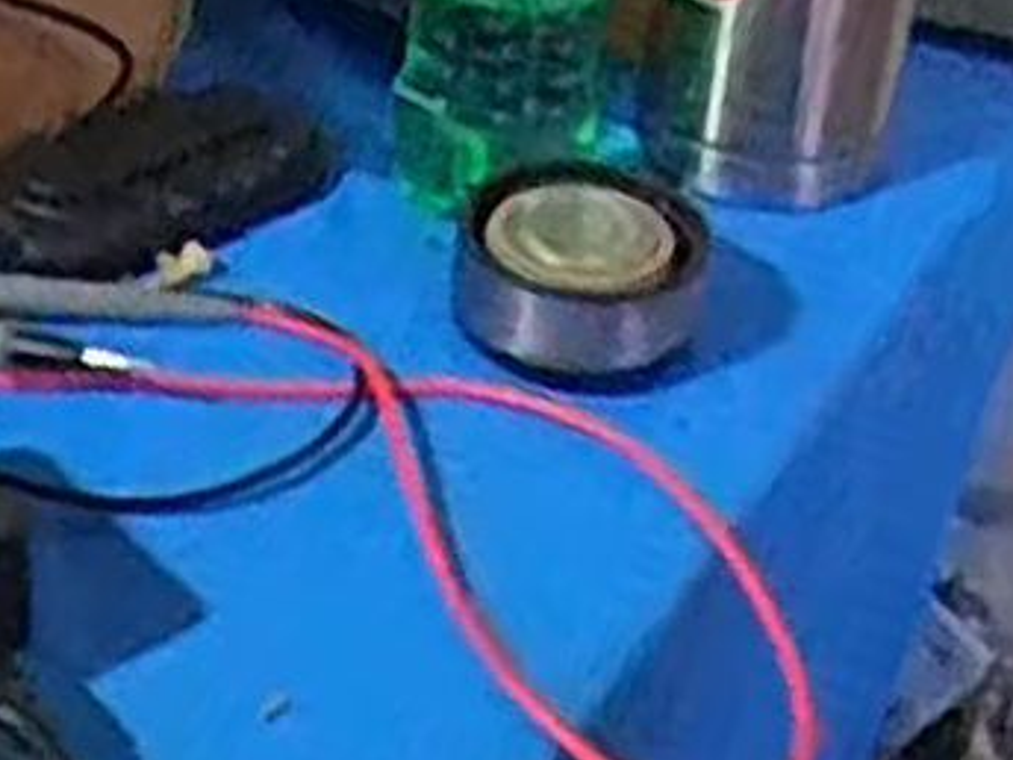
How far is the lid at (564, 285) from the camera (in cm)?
64.5
